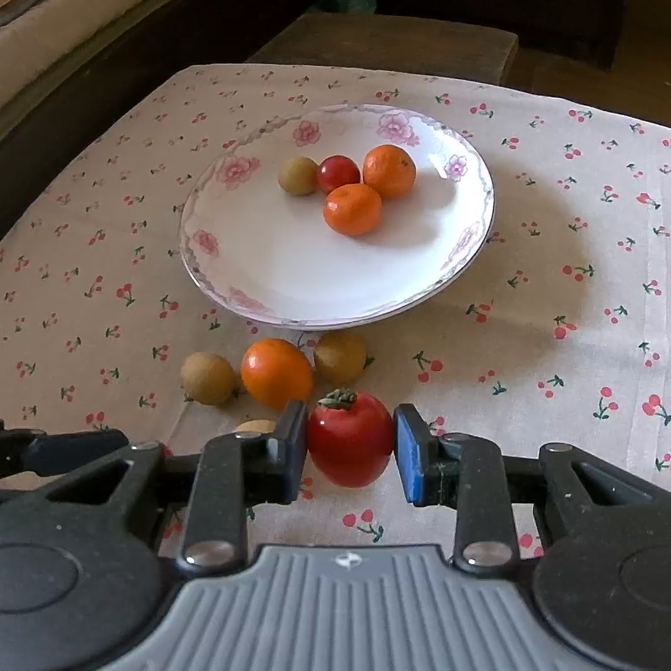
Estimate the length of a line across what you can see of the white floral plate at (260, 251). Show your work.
Real span ≈ 18.2 cm
Edge pixels: (182, 258), (490, 176)
Apparent span = sqrt((490 - 182)^2 + (258 - 176)^2) = 319 px
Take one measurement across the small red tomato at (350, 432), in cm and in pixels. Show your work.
Real span ≈ 2.8 cm
Edge pixels: (339, 485), (359, 393)
Apparent span = sqrt((359 - 339)^2 + (485 - 393)^2) = 94 px
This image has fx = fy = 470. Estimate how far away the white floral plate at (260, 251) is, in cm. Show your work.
Depth = focal length * real span / apparent span = 470 * 18.2 / 319 = 26.8 cm
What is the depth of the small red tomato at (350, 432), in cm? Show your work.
Depth = focal length * real span / apparent span = 470 * 2.8 / 94 = 14.0 cm
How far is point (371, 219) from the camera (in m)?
0.270
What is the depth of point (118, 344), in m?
0.267
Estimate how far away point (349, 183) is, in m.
0.287
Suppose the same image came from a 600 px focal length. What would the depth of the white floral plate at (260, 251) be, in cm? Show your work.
Depth = focal length * real span / apparent span = 600 * 18.2 / 319 = 34.2 cm
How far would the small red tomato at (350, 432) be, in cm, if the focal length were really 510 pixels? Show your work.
Depth = focal length * real span / apparent span = 510 * 2.8 / 94 = 15.2 cm
